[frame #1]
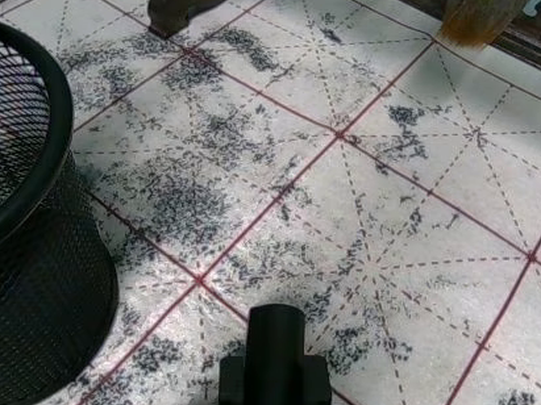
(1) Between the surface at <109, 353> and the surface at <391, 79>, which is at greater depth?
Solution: surface at <391, 79>
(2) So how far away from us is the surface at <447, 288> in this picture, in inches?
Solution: 8.3
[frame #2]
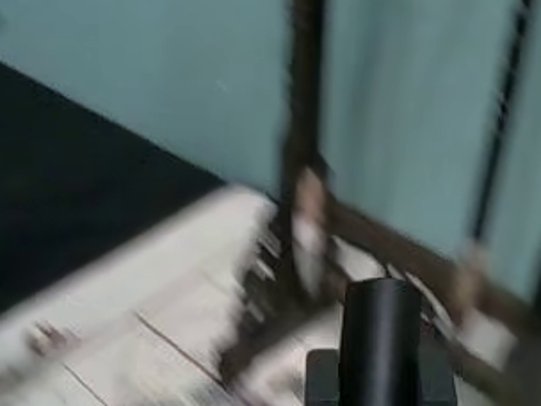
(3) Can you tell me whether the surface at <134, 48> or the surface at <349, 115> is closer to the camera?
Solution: surface at <349, 115>
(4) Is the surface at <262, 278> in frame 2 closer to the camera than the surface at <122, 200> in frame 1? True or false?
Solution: false
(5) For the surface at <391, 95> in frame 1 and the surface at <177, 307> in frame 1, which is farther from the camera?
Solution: surface at <391, 95> in frame 1
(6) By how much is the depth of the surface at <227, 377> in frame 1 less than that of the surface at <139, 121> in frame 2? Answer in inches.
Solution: 16.8
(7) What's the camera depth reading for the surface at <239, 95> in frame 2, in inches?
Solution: 19.4
